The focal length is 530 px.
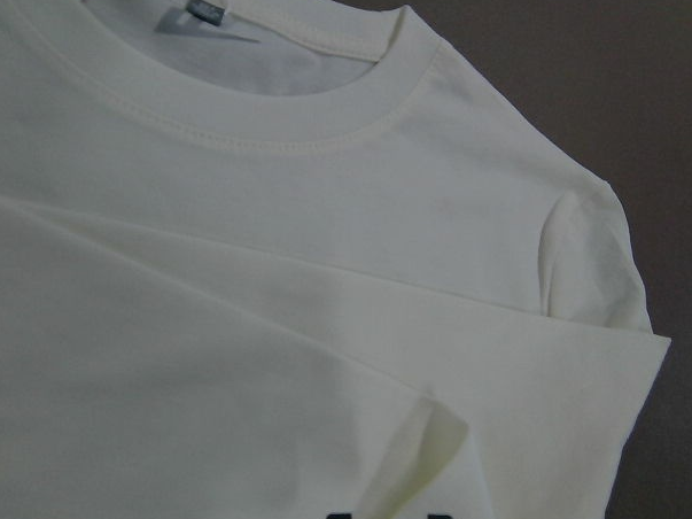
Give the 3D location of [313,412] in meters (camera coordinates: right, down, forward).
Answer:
(-0.011, 0.055, 0.189)

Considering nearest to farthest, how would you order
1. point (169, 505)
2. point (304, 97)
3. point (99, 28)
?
point (169, 505) < point (99, 28) < point (304, 97)

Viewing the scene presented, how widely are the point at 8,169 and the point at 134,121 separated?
43mm

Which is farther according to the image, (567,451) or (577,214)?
(577,214)

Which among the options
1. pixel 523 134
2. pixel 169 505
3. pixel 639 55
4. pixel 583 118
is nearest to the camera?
pixel 169 505

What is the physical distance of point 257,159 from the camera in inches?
8.11

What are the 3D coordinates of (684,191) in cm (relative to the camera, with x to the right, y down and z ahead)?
(20.7, -4.2, 32.3)

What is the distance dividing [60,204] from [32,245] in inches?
0.61

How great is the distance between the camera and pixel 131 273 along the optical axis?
0.574ft

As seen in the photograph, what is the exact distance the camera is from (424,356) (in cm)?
21.5

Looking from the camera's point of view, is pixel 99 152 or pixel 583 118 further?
pixel 583 118

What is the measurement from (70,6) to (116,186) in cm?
6.9

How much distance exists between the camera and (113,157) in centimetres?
18.3

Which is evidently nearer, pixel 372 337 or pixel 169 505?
pixel 169 505

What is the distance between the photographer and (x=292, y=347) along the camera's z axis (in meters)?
0.192

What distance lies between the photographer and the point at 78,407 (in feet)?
0.522

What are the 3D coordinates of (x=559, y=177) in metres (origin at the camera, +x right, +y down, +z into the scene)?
(0.109, -0.042, 0.271)

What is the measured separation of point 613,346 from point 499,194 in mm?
87

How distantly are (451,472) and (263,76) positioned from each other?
0.171 m

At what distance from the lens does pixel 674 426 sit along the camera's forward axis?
0.890 ft

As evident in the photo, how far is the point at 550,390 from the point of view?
0.232 m

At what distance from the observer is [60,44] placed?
0.603ft

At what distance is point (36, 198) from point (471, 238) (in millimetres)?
172
